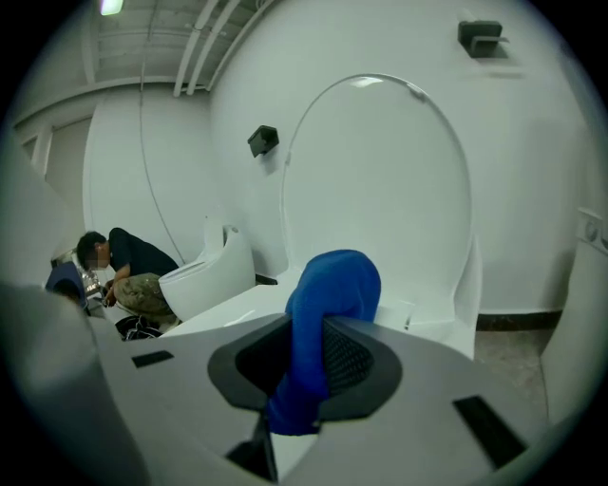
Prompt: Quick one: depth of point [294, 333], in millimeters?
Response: Depth: 91 mm.

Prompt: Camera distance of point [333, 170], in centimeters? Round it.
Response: I'd say 25 cm.

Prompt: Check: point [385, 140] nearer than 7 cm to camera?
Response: No

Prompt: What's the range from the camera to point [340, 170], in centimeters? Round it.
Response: Roughly 24 cm from the viewpoint.

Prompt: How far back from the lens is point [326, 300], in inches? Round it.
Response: Approximately 4 in.

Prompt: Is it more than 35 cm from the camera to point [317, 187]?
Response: No

